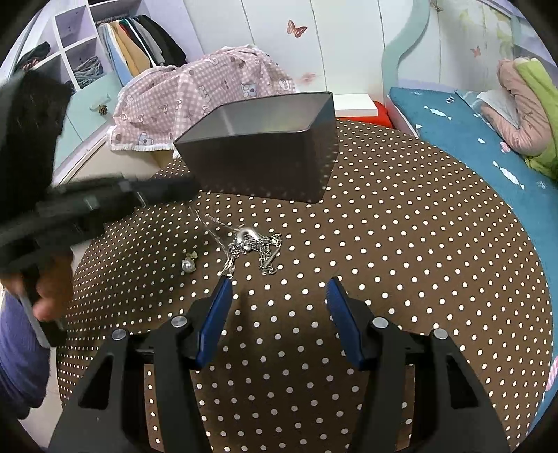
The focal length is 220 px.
Tell me the distance from the viewpoint to point x=290, y=391.
A. 49 mm B. 68 mm C. 96 mm D. 136 mm
=> C
Tell me the distance from the viewpoint to point x=163, y=309.
A. 150 mm B. 70 mm
=> A
Tell me the distance from the viewpoint to point x=145, y=194.
A. 106 mm B. 210 mm C. 415 mm
=> A
Tell me the distance from the viewpoint to point x=212, y=329.
A. 116 mm B. 252 mm C. 171 mm D. 79 mm
=> D
Tell me the distance from the viewpoint to point x=244, y=209.
A. 200 mm B. 130 mm
=> A
Tell me the distance from the viewpoint to point x=285, y=328.
A. 123 mm B. 77 mm
=> A
